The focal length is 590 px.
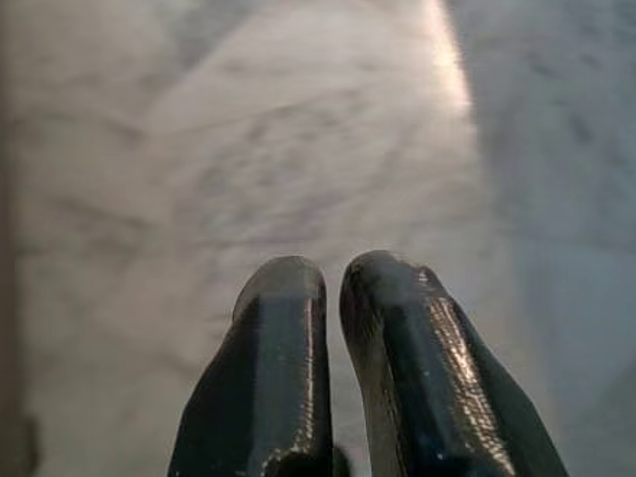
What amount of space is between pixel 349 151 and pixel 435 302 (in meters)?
0.72

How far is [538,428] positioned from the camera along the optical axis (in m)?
0.06

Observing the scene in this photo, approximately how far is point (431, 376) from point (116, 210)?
752mm

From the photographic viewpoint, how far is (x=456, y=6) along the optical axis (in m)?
0.85

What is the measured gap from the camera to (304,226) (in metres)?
0.74

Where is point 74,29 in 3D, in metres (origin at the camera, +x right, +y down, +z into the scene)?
(-0.343, -0.294, 0.815)

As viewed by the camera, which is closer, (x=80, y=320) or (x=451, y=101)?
(x=80, y=320)

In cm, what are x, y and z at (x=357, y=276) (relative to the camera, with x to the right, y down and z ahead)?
(0.6, 0.6, 9.0)

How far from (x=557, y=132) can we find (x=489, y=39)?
16.1 centimetres

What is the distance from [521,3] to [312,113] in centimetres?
34.9

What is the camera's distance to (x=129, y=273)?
73.9 cm

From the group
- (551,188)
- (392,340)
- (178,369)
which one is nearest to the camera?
(392,340)

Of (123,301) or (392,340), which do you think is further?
(123,301)

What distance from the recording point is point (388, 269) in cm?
8.7

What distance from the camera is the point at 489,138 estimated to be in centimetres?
80.1

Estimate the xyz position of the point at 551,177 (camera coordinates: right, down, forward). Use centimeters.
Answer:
(31.2, -8.2, 79.7)

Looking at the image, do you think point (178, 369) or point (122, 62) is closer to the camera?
point (178, 369)

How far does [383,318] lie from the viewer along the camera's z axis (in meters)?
0.07

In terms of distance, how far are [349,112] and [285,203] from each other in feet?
0.51

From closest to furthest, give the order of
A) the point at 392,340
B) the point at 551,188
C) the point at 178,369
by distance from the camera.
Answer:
the point at 392,340 < the point at 178,369 < the point at 551,188

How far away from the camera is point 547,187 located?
2.603ft

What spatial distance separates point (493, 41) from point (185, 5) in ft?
1.44

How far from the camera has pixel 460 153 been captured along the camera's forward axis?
793 millimetres
